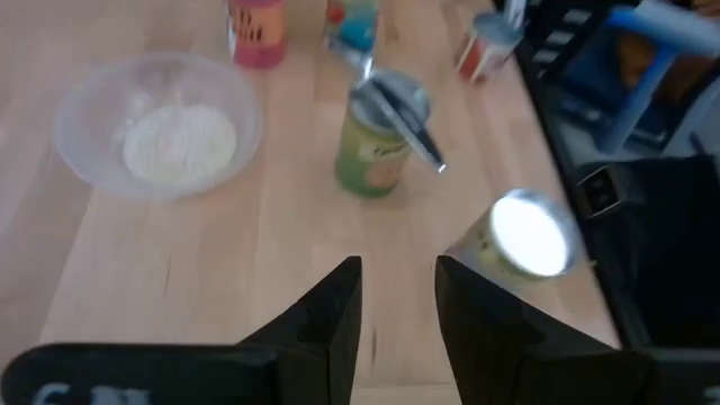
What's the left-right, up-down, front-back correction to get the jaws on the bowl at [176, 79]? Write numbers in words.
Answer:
Nineteen centimetres left, five centimetres up, twenty-seven centimetres forward.
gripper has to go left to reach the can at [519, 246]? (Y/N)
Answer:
N.
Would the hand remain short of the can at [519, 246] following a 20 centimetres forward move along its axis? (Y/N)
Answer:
N.
